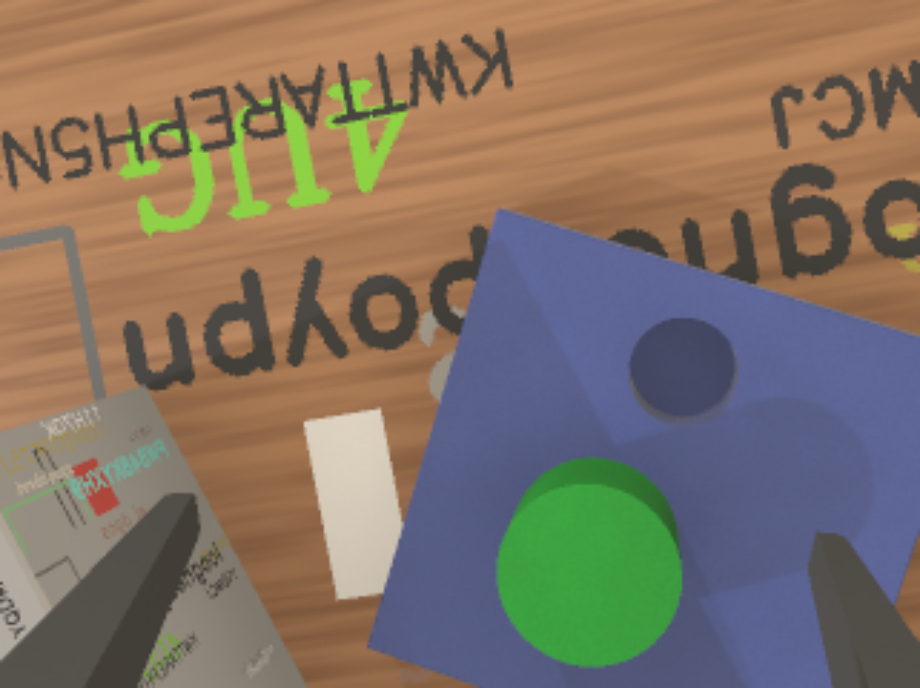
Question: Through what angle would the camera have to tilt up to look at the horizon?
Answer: 77 deg

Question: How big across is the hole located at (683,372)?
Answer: 0.8 in

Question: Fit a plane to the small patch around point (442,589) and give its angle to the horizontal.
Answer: 0 deg

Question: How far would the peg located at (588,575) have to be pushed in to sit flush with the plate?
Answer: 0.8 in

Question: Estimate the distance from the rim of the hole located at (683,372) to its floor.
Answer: 0.4 in

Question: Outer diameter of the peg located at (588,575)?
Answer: 1.3 in

